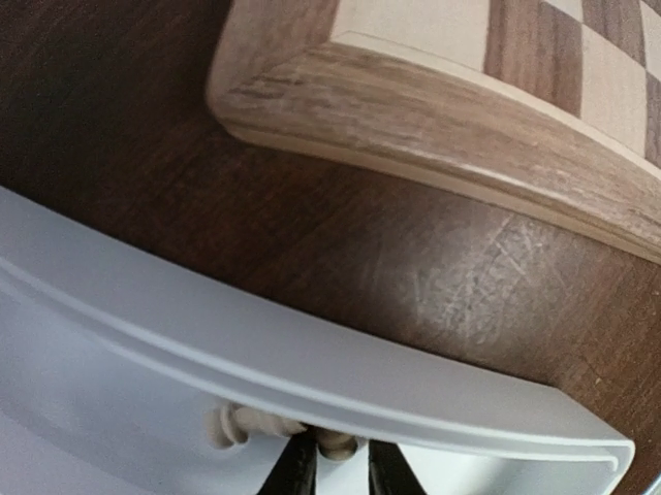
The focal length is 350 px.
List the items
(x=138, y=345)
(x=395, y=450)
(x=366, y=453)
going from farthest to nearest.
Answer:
(x=366, y=453) > (x=395, y=450) > (x=138, y=345)

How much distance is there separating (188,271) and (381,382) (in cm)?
5.5

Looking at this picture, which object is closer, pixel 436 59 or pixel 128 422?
pixel 436 59

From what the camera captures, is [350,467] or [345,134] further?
[350,467]

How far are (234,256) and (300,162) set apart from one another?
0.03m

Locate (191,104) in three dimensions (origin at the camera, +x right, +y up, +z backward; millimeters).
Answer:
(-39, 41, -81)

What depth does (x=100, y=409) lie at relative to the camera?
8.7 cm

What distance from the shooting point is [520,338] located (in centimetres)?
10.3

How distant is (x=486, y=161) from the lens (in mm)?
67

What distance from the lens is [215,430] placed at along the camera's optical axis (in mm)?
90

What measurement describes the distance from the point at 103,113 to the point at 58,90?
0.072 feet

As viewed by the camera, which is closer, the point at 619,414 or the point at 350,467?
the point at 350,467

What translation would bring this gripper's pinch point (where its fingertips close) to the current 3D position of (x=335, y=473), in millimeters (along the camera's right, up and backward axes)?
(-3, -17, -5)

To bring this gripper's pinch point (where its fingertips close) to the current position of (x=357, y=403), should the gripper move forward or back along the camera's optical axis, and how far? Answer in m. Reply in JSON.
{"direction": "back", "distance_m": 0.040}

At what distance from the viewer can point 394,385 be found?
2.55 inches

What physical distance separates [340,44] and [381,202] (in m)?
0.04

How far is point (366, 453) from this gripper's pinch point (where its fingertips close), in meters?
0.01

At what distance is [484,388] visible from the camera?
8.1 centimetres

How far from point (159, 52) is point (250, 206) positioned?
0.05m

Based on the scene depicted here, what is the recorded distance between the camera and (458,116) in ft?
0.21

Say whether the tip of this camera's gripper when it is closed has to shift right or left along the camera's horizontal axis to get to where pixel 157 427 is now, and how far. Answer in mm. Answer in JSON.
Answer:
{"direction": "left", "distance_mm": 58}

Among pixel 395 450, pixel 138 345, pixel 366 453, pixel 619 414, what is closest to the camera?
pixel 138 345

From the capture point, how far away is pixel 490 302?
0.325 feet

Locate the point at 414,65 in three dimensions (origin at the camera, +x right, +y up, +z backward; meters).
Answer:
(0.015, 0.039, -0.062)

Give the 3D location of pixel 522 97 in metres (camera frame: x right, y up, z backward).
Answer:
(0.041, 0.036, -0.065)

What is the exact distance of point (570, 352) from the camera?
0.351ft

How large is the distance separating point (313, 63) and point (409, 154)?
0.03 meters
